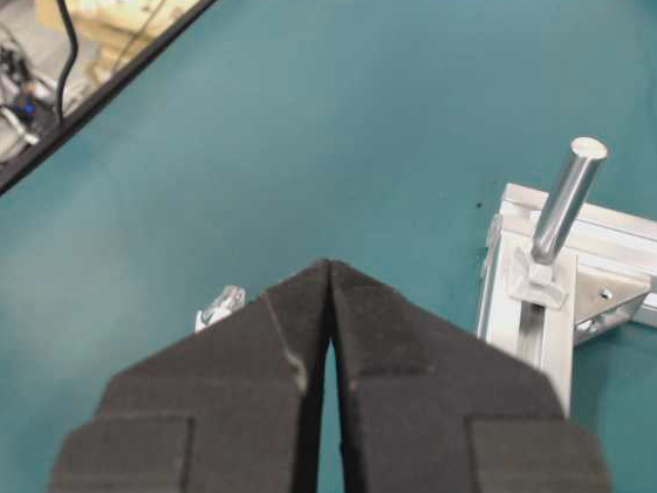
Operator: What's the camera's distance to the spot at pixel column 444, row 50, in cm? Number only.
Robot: 42.9
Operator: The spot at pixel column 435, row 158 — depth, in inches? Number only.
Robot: 14.3
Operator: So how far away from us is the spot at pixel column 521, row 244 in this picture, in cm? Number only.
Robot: 28.8
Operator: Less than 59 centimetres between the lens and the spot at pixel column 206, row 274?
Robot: yes
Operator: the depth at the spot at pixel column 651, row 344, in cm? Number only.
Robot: 30.3
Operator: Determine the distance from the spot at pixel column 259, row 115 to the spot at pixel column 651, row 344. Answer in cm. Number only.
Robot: 20.1
